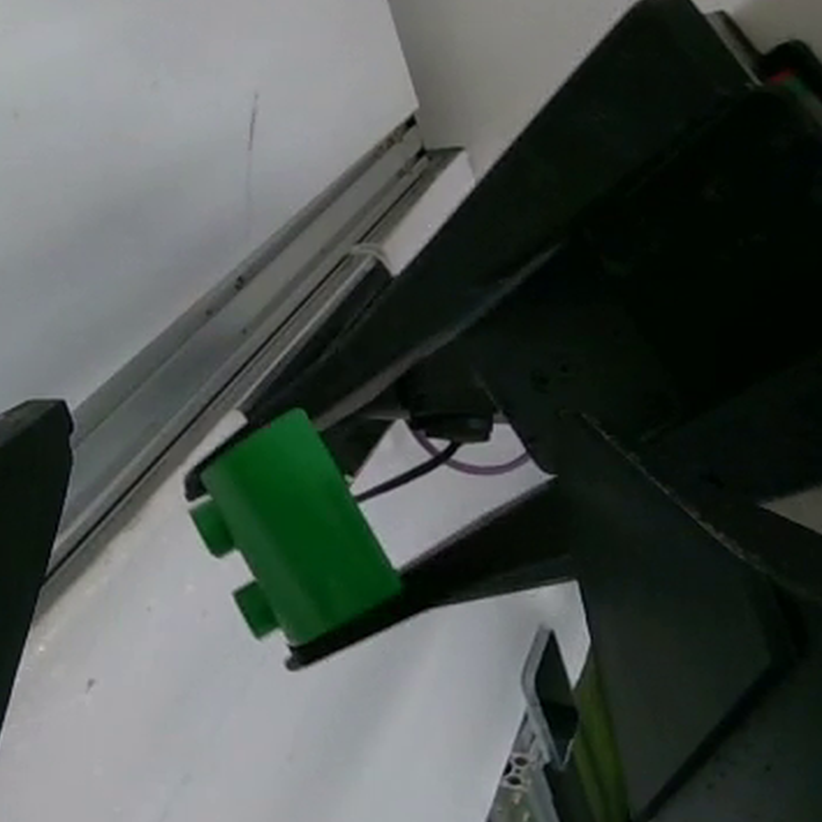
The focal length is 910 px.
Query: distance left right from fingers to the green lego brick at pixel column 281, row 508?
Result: 4 millimetres left
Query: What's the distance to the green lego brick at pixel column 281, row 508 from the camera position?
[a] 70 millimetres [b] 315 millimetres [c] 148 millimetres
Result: c
